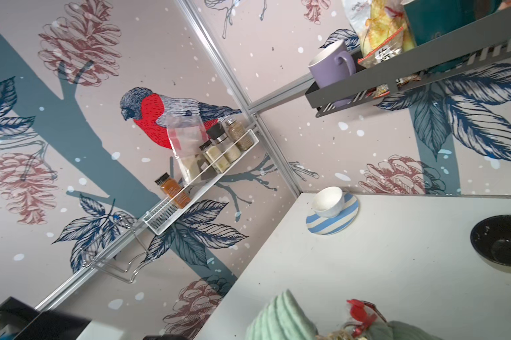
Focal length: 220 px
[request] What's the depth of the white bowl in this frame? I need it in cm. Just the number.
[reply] 81.5
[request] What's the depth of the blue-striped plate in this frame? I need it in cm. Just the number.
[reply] 79.3
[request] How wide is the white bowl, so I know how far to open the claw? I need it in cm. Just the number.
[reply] 11.7
